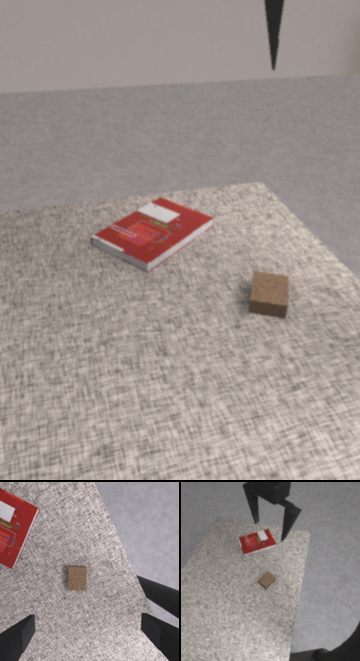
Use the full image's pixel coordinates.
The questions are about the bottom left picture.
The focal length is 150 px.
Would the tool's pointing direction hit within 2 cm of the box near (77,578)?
yep
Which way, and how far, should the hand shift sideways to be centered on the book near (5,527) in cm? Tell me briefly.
For the book near (5,527): 20.3 cm to the left.
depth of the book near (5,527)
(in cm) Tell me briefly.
Maybe 40.4 cm.
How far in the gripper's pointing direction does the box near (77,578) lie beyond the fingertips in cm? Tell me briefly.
The box near (77,578) is 29.2 cm ahead.
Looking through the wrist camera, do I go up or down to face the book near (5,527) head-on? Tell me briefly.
That's a move up.
